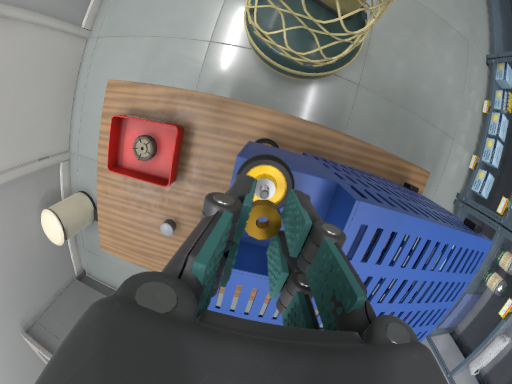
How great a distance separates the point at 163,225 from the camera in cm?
47.8

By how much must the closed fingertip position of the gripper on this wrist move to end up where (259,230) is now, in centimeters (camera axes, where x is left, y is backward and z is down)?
(0.1, -1.1, 0.2)

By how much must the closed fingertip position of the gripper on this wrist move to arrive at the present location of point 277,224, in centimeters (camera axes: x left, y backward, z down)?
(-1.0, -0.9, -0.3)

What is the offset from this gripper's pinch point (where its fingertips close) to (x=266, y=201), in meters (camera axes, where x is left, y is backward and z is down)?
(-0.003, -0.011, -0.017)

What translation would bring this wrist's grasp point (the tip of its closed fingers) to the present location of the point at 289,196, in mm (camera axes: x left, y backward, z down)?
(-17, -5, -20)

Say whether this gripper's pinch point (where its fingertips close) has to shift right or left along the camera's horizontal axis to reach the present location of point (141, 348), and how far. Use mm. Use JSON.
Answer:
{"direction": "left", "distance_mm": 20}

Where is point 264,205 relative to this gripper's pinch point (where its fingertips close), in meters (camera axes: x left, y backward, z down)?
(-0.002, -0.006, -0.015)

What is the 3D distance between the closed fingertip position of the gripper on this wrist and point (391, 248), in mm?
152

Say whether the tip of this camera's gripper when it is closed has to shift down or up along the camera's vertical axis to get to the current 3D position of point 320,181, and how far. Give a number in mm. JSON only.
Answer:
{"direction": "up", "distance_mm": 34}

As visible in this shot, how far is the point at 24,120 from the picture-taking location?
658 millimetres

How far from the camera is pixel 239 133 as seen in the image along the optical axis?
0.43 metres

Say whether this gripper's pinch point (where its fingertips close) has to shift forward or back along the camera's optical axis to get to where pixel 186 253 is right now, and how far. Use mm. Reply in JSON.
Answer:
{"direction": "back", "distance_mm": 72}

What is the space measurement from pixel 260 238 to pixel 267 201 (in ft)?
0.08

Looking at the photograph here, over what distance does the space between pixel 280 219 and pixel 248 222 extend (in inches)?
0.80

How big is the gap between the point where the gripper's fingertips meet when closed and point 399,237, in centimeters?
15.4

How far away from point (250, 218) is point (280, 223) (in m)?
0.02

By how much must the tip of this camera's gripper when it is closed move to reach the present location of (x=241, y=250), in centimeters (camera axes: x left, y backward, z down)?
(2.0, -10.6, 4.1)

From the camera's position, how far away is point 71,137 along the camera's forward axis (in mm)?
1097

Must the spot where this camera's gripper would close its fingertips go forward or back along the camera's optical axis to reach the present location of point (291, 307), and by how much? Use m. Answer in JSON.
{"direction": "back", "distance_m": 0.036}

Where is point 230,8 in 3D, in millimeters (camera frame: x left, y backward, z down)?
(133, -851, -957)
